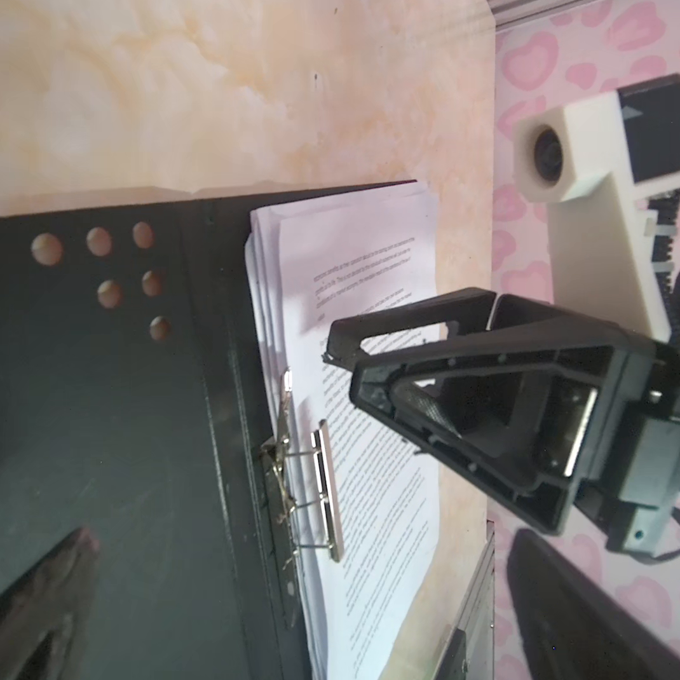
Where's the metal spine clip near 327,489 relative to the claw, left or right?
right
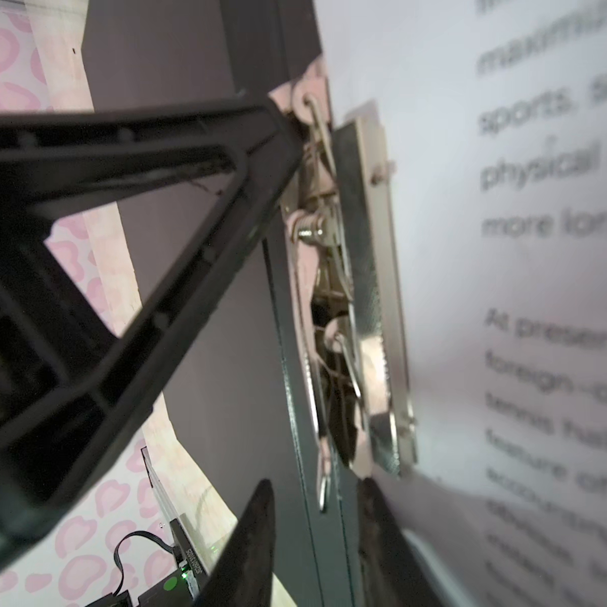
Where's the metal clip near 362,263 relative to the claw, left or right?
right
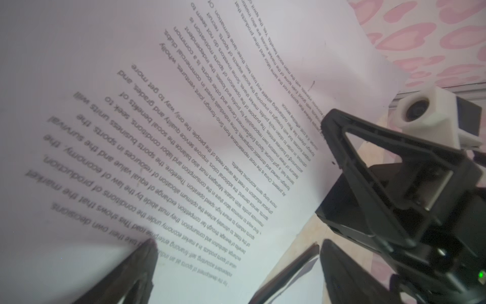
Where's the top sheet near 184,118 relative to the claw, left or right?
left
